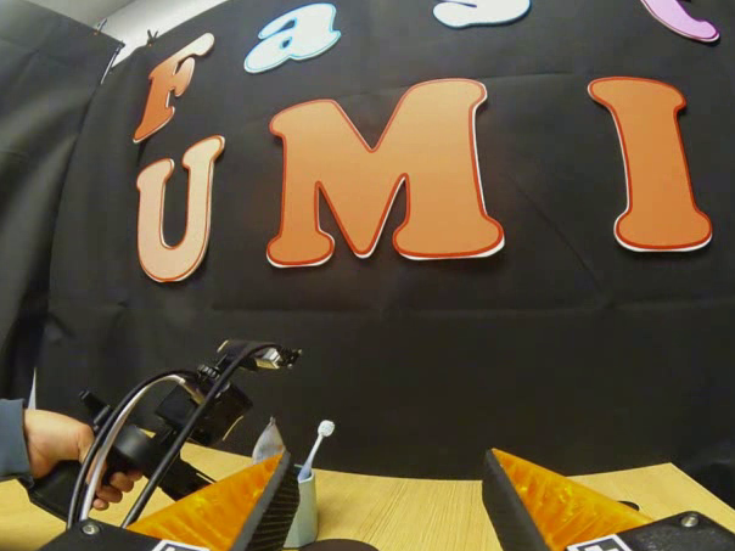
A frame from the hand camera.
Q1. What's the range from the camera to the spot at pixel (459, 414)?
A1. It's about 50 cm away.

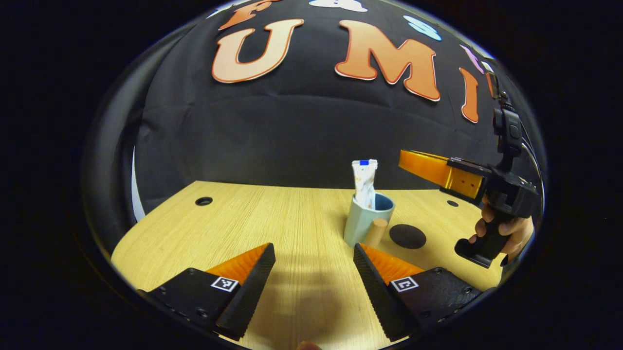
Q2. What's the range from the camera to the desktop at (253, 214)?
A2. It's about 37 cm away.

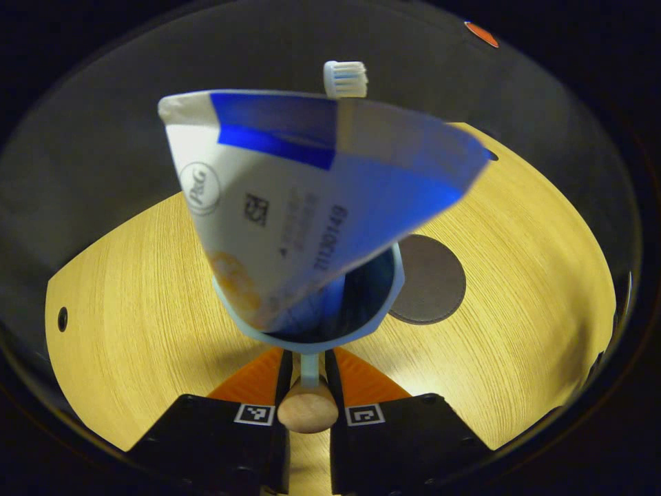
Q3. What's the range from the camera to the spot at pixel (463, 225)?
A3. It's about 24 cm away.

